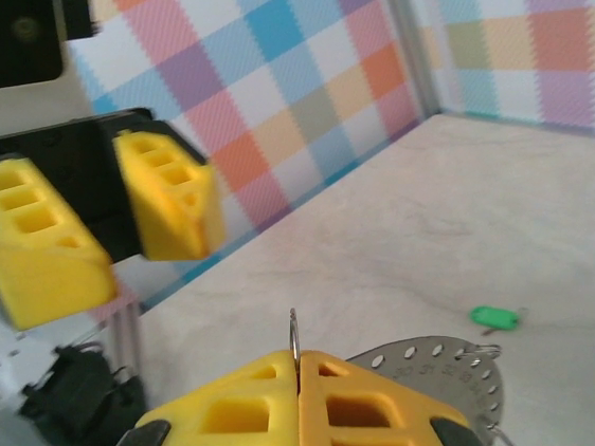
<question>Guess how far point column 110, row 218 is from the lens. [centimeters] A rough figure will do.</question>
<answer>The depth is 19 cm.</answer>
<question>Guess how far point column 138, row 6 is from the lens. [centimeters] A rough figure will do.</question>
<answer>The depth is 63 cm.</answer>
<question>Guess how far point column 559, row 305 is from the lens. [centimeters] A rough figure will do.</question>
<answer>The depth is 41 cm.</answer>
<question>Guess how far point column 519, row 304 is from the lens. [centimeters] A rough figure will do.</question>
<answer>The depth is 43 cm.</answer>
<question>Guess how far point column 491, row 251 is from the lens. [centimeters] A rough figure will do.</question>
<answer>The depth is 50 cm.</answer>
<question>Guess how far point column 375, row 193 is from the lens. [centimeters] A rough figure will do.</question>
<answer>The depth is 72 cm.</answer>
